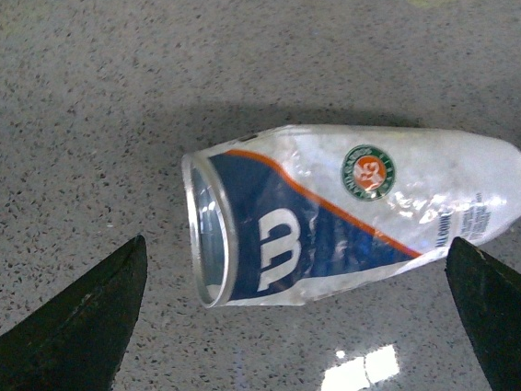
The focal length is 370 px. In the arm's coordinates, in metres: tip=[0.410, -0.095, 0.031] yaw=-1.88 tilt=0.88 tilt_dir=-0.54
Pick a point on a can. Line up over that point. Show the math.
Can: pixel (306, 213)
Where the gripper would land: (239, 268)
Error right in the image ≈ 0.031 m
Error up in the image ≈ 0.027 m
Image right, in the arm's axes = (cos(yaw), sin(yaw)) = (cos(-1.88), sin(-1.88)) = (-0.304, -0.953)
Image up, in the arm's axes = (-sin(yaw), cos(yaw)) = (0.953, -0.304)
Move = error right × image right + error up × image up = 0.031 × (-0.304, -0.953) + 0.027 × (0.953, -0.304) = (0.016, -0.038) m
New position = tip + move = (0.410, -0.095) + (0.016, -0.038) = (0.426, -0.133) m
Length of the move = √(0.016² + (-0.038)²) = 0.041 m
Lined up already (within 0.02 m)? 0.041 ≥ 0.02, so no
